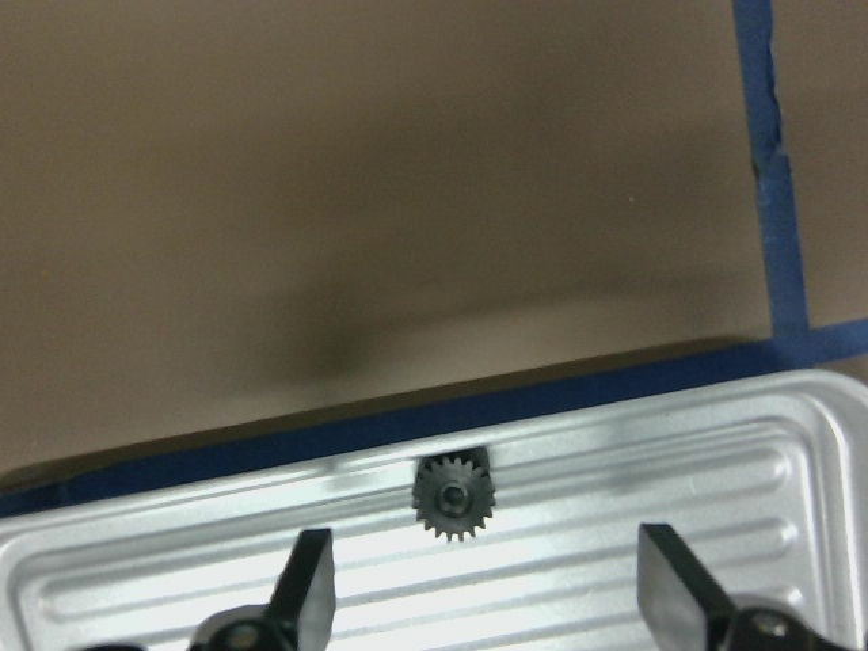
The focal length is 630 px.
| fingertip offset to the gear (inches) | left: 0.3, up: 0.6, forward: 0.0 |
